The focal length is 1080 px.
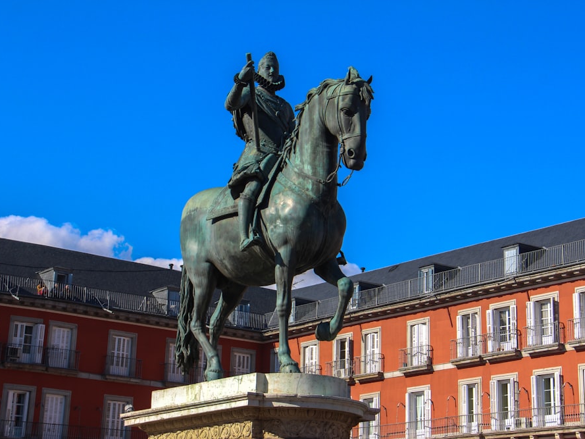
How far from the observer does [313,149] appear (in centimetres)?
1229

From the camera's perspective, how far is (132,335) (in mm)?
58591

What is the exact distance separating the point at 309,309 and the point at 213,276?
4914cm

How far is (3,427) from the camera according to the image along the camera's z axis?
53.0 m

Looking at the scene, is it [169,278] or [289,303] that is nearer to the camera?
[289,303]

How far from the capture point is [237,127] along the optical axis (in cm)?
1364

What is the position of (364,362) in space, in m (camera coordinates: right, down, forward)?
(3.81, 7.58, 57.48)

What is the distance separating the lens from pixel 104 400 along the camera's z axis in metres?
56.7

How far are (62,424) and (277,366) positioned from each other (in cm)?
1408

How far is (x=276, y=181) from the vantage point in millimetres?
12570

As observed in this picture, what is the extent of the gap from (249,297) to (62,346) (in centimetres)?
1494

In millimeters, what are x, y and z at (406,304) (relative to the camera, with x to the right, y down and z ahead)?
(5888, 4365, 55711)

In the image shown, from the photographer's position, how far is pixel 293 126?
1364 centimetres

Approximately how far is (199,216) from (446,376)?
41618 mm

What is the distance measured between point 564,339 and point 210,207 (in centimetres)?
3809

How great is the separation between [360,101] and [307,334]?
49.1m

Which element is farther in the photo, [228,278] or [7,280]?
[7,280]

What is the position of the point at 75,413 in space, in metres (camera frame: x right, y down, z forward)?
(-11.18, 9.96, 55.71)

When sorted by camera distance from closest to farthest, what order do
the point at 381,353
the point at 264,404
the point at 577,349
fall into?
the point at 264,404 < the point at 577,349 < the point at 381,353

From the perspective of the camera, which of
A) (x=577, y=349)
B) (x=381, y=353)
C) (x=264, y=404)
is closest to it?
(x=264, y=404)

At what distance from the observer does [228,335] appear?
62611mm

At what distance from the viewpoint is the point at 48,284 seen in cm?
5670

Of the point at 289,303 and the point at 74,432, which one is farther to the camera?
the point at 74,432
